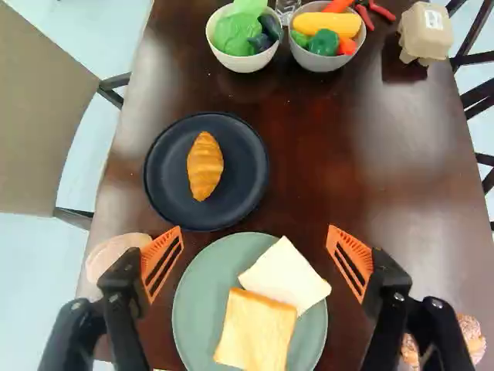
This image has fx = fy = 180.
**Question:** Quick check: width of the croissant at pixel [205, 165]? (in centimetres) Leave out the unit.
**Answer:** 6.7

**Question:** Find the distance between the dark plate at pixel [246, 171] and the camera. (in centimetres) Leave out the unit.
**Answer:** 38.1

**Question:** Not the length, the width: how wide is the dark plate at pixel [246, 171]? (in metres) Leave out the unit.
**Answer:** 0.254

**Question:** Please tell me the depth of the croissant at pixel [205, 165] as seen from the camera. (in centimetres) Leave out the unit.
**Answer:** 34.2

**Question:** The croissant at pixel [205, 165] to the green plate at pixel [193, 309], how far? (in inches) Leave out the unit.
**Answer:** 10.0

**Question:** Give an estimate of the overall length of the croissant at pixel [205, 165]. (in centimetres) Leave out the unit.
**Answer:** 13.6

